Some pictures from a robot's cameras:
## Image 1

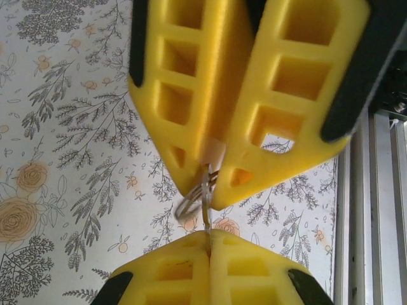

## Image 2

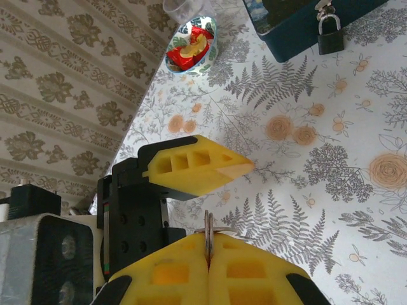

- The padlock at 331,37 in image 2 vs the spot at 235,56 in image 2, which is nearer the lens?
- The padlock at 331,37 in image 2 sits closer.
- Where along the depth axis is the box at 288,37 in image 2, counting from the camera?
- Maybe 35.3 centimetres.
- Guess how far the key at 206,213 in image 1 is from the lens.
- The depth is 7.5 centimetres.
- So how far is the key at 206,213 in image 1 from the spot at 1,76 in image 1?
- About 33.0 centimetres.
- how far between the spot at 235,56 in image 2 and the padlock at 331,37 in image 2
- About 17.4 centimetres apart.
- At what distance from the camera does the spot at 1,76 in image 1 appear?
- Roughly 28.1 centimetres from the viewpoint.
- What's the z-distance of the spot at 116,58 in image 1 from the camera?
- Approximately 31.1 centimetres.
